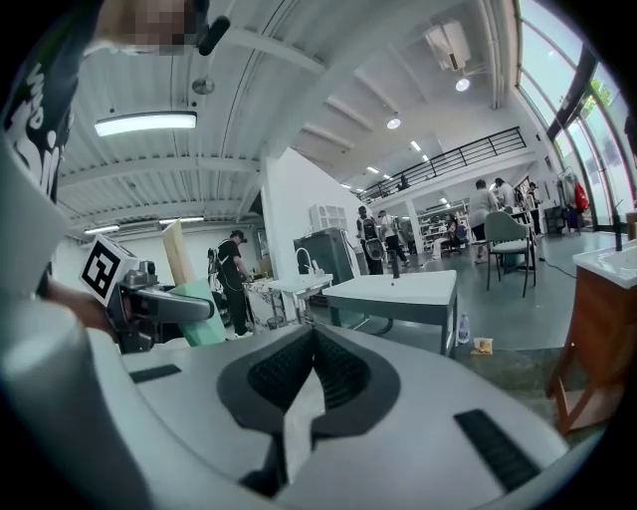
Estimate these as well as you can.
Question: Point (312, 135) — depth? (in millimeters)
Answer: 5513 mm

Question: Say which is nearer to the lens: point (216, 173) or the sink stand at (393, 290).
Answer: the sink stand at (393, 290)

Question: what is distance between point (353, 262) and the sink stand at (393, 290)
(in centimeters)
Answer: 151.5 cm

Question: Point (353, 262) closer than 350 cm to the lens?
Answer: yes

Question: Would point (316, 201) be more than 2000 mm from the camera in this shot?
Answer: yes

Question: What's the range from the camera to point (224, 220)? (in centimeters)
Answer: 433.0 cm

